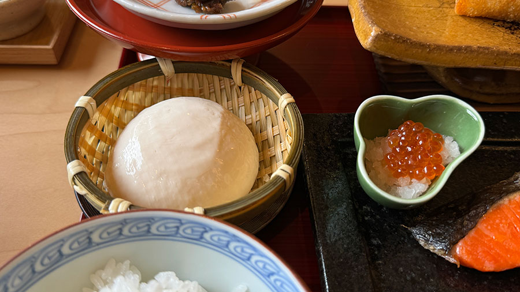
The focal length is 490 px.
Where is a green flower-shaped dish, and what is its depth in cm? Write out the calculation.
Location: (424, 113)
Opposite edges: (357, 154), (479, 115)
Span in the image = √((479 - 357)² + (154 - 115)²) = 128 px
Actual span ≈ 7.8 cm
Depth = focal length · actual span / span in the image = 490 · 7.8 / 128 = 29.9 cm
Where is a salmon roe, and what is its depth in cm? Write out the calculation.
Location: (414, 152)
Opposite edges: (388, 133), (441, 172)
Span in the image = √((441 - 388)² + (172 - 133)²) = 66 px
Actual span ≈ 3.8 cm
Depth = focal length · actual span / span in the image = 490 · 3.8 / 66 = 28.2 cm
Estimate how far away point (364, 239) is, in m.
0.267
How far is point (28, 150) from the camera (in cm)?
30.4
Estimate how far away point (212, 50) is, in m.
0.279
